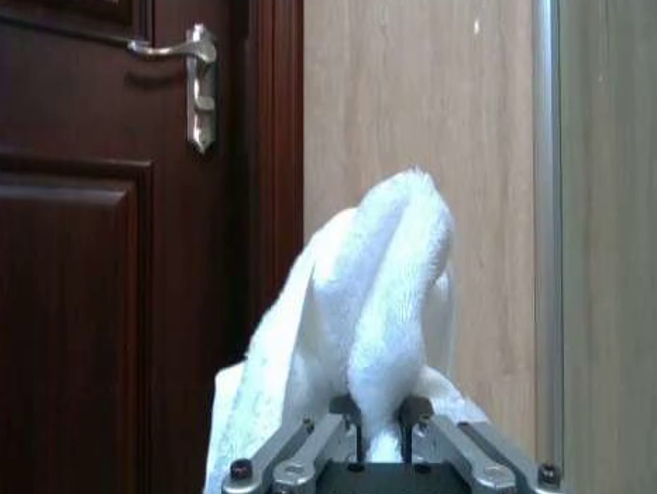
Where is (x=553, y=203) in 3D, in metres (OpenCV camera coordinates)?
(0.423, -0.060, 0.846)

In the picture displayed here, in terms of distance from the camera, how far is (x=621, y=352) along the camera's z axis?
96.9cm

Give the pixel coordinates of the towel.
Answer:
[364, 311]

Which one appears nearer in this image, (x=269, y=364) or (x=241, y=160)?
(x=269, y=364)

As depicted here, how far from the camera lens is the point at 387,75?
2.443 ft

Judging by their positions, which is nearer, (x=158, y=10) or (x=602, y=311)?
(x=158, y=10)

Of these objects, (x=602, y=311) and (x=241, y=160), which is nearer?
(x=241, y=160)

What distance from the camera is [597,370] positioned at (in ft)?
3.024

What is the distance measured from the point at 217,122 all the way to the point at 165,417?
341 millimetres

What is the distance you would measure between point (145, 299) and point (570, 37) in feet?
2.870

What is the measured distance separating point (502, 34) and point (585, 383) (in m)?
0.538

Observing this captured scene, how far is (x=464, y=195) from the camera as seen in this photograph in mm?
798

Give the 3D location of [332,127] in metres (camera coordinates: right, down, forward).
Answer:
(0.005, -0.134, 0.701)

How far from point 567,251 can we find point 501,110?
0.242m

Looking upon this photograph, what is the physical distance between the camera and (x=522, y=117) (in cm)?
86.3

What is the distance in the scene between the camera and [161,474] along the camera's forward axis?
686 millimetres

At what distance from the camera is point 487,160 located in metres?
0.823

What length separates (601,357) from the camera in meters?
0.928
